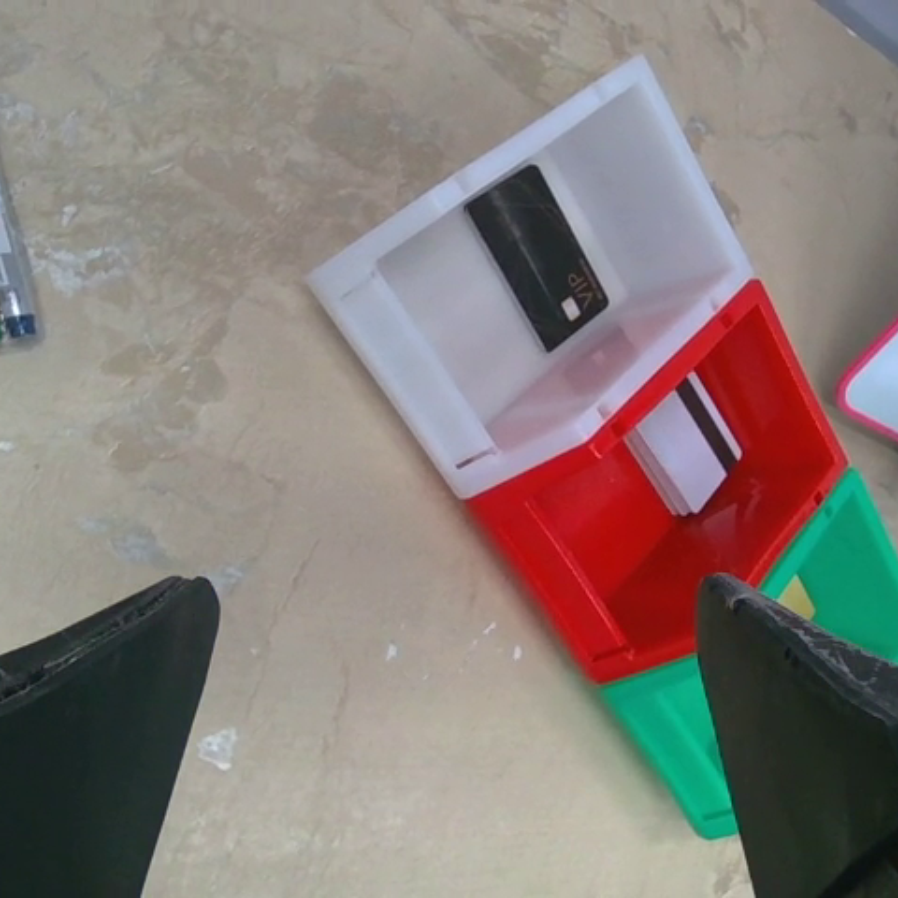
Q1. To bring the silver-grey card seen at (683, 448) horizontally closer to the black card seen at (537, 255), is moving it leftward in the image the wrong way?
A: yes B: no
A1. B

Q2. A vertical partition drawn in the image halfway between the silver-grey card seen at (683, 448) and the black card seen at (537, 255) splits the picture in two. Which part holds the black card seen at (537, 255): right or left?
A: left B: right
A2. A

